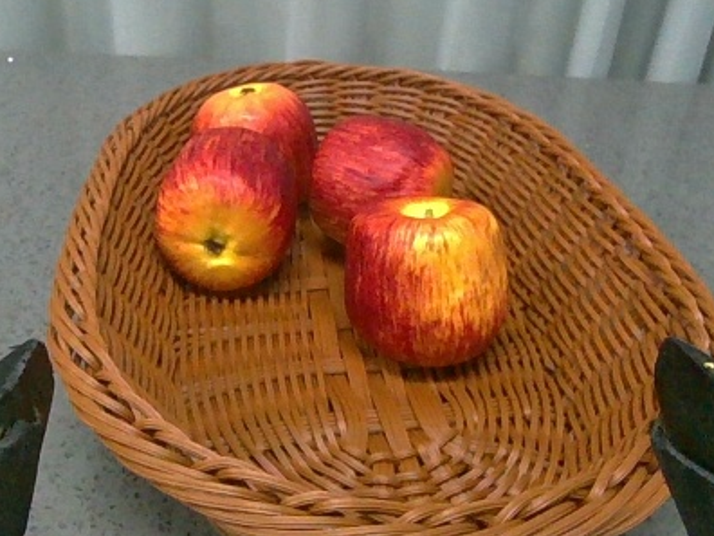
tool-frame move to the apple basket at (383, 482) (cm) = right by 2.8; down by 14.0; forward by 9.0
